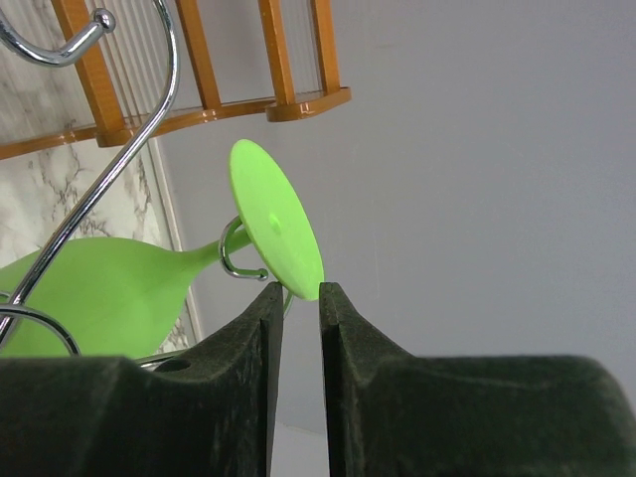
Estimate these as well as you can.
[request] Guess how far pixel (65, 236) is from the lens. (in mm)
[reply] about 108 millimeters
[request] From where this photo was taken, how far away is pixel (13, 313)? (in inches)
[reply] about 3.9 inches
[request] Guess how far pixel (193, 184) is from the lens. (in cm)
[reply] about 54.3 centimeters
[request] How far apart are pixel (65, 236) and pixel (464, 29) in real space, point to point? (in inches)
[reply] about 15.0 inches
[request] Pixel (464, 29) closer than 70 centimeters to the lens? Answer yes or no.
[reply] yes
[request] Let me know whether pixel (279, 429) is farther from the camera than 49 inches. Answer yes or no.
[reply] no
